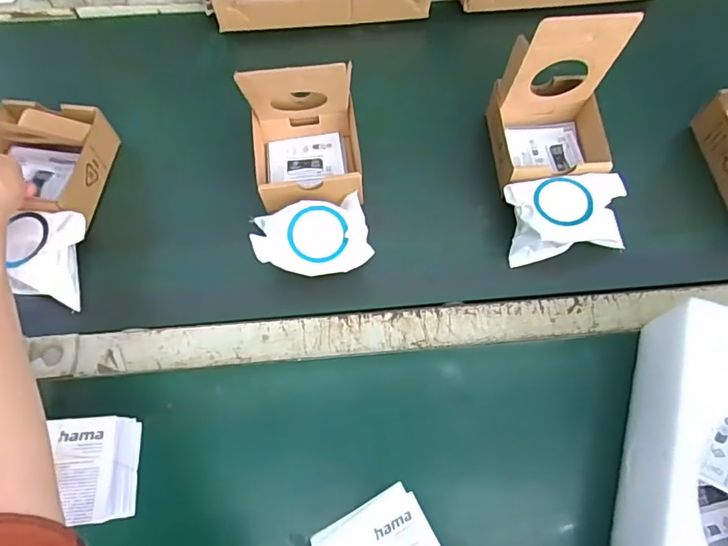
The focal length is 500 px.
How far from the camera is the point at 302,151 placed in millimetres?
526

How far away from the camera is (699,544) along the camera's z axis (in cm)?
30.4

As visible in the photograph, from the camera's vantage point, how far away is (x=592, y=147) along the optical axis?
502mm

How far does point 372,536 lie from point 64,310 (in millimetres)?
336

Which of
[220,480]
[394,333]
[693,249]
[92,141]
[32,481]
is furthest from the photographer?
[693,249]

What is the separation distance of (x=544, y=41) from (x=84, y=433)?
47.5 centimetres

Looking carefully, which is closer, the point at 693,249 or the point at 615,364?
the point at 615,364

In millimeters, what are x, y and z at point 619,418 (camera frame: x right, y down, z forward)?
(217, 123, 412)

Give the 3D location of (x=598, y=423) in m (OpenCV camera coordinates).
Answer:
(0.201, 0.129, 0.418)

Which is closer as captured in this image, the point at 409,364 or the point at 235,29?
the point at 409,364

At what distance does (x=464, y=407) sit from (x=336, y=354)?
12.0 cm

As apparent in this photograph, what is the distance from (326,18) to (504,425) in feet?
1.578

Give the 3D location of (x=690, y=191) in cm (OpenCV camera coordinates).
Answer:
(36.1, -9.0, 54.4)

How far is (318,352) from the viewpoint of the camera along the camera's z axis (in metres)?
0.445

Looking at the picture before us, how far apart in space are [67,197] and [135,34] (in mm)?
257

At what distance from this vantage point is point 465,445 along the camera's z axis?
41.5cm

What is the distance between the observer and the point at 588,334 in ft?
1.457

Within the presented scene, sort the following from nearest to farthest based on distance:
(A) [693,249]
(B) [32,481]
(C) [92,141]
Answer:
(B) [32,481] < (C) [92,141] < (A) [693,249]

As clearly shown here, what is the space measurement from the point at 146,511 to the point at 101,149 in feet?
1.121

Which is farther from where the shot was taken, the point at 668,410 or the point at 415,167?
the point at 415,167

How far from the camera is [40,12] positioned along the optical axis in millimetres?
618

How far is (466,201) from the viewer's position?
0.520 meters

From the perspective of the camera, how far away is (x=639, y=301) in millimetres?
454
